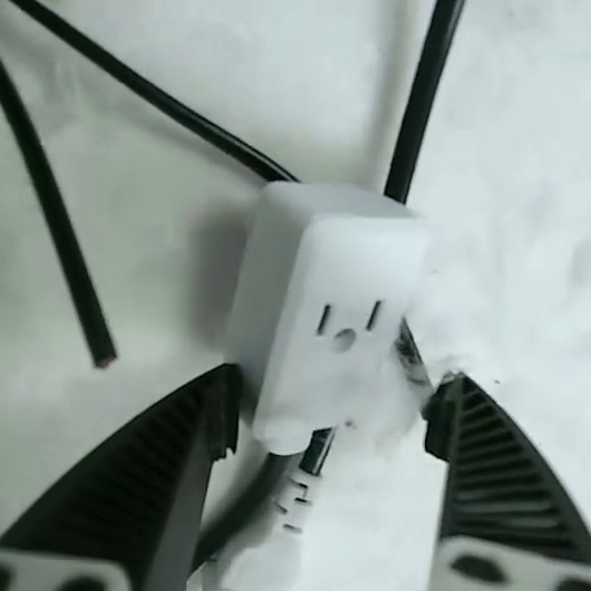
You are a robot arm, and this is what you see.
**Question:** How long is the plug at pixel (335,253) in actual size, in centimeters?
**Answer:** Approx. 5.9cm.

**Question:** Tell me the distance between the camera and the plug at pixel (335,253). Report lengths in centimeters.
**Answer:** Approx. 10.6cm.

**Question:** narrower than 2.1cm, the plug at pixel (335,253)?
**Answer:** Nope.

